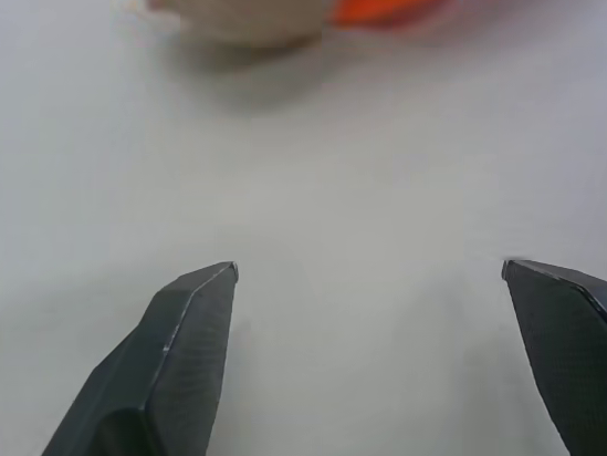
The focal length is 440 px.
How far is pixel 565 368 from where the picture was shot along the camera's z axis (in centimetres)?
7.4

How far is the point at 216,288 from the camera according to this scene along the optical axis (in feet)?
0.29

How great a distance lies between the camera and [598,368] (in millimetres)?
65

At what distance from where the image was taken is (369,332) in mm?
107

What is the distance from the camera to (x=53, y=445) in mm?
56

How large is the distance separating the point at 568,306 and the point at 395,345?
0.137 ft

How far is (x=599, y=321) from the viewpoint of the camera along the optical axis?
6.5 centimetres

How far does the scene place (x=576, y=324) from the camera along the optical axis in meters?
0.07

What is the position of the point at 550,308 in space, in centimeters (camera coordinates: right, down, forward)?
(4.7, 1.5, 8.0)

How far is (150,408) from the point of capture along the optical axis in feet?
0.19

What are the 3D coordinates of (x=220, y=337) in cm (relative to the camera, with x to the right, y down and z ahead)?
(-1.7, 2.2, 8.7)

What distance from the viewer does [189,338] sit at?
71 millimetres

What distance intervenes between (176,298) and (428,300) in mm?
65

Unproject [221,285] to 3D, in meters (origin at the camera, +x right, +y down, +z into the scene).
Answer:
(-0.017, 0.012, 0.091)
